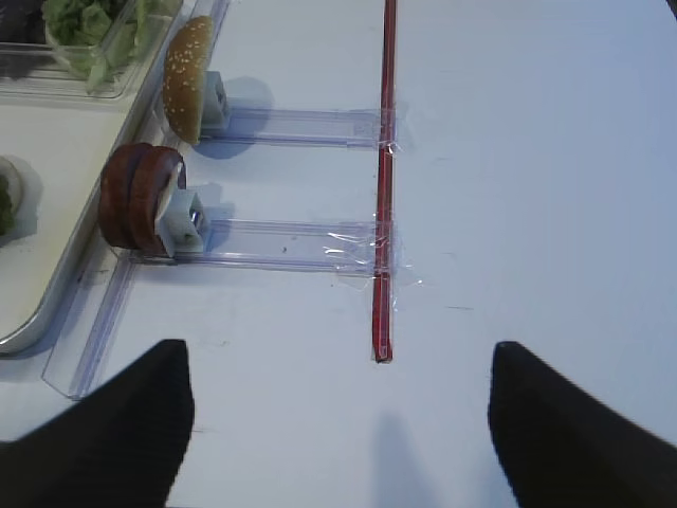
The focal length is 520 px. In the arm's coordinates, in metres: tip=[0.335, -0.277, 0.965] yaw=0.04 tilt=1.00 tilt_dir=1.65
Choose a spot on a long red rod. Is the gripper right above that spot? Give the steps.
Long red rod: pixel (383, 180)
Where the gripper would land: (357, 503)
Offset right in the picture ≈ 0.023 m
Offset up in the picture ≈ 0.211 m
Picture right, in the arm's axes = (cos(yaw), sin(yaw)) = (cos(0.04), sin(0.04)) = (0.999, 0.040)
Picture up, in the arm's axes = (-sin(yaw), cos(yaw)) = (-0.040, 0.999)
Move = offset right * picture right + offset up * picture up = 0.023 * (0.999, 0.040) + 0.211 * (-0.040, 0.999) = (0.015, 0.212) m
Goal = tip + move = (0.335, -0.277) + (0.015, 0.212) = (0.350, -0.065) m
Length of the move = sqrt(0.015^2 + 0.212^2) = 0.213 m
Lined up (within 0.02 m)? 0.213 >= 0.02, so no
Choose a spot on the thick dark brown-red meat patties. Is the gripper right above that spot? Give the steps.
Thick dark brown-red meat patties: pixel (144, 198)
Where the gripper would land: (357, 503)
Offset right in the picture ≈ -0.116 m
Offset up in the picture ≈ 0.147 m
Picture right, in the arm's axes = (cos(yaw), sin(yaw)) = (cos(0.04), sin(0.04)) = (0.999, 0.040)
Picture up, in the arm's axes = (-sin(yaw), cos(yaw)) = (-0.040, 0.999)
Move = offset right * picture right + offset up * picture up = -0.116 * (0.999, 0.040) + 0.147 * (-0.040, 0.999) = (-0.122, 0.142) m
Goal = tip + move = (0.335, -0.277) + (-0.122, 0.142) = (0.213, -0.135) m
Length of the move = sqrt((-0.122)^2 + 0.142^2) = 0.187 m
Lined up (within 0.02 m)? 0.187 >= 0.02, so no
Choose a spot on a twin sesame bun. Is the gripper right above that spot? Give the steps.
Twin sesame bun: pixel (185, 76)
Where the gripper would land: (357, 503)
Offset right in the picture ≈ -0.103 m
Offset up in the picture ≈ 0.232 m
Picture right, in the arm's axes = (cos(yaw), sin(yaw)) = (cos(0.04), sin(0.04)) = (0.999, 0.040)
Picture up, in the arm's axes = (-sin(yaw), cos(yaw)) = (-0.040, 0.999)
Move = offset right * picture right + offset up * picture up = -0.103 * (0.999, 0.040) + 0.232 * (-0.040, 0.999) = (-0.112, 0.228) m
Goal = tip + move = (0.335, -0.277) + (-0.112, 0.228) = (0.223, -0.049) m
Length of the move = sqrt((-0.112)^2 + 0.228^2) = 0.254 m
Lined up (within 0.02 m)? 0.254 >= 0.02, so no
